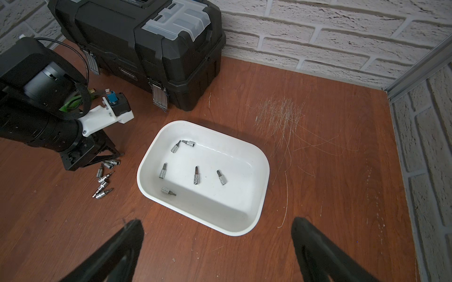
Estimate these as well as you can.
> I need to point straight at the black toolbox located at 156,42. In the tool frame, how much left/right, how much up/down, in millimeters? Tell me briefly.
You'd move 123 millimeters left and 106 millimeters up.
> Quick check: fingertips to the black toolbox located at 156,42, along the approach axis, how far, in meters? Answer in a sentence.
To be level with the black toolbox located at 156,42, the gripper must still advance 0.289 meters.
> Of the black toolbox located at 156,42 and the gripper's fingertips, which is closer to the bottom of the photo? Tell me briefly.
The gripper's fingertips are nearer the bottom of the photo than the black toolbox located at 156,42.
